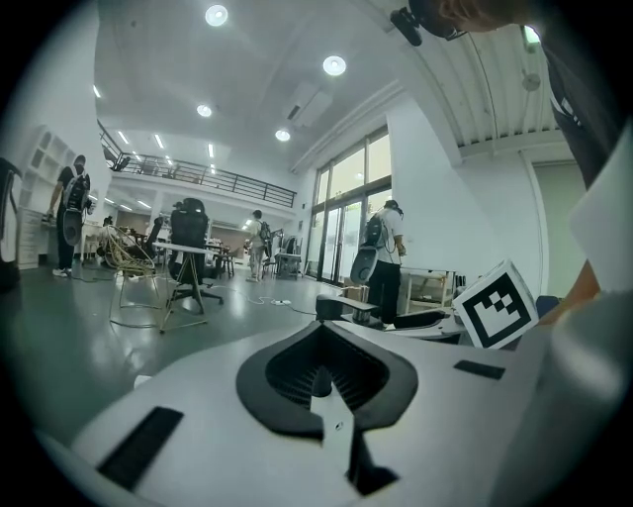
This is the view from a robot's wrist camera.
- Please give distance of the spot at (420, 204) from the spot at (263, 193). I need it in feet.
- 17.9 ft
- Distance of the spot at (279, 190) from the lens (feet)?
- 19.6 ft
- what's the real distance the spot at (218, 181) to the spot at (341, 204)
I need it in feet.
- 15.2 ft
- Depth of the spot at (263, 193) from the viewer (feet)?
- 18.4 ft
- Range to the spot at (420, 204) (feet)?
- 7.0 ft
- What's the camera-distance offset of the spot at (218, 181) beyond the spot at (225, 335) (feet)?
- 12.1 ft
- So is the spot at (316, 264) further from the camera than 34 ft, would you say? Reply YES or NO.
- NO
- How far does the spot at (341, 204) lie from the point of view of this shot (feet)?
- 14.0 ft
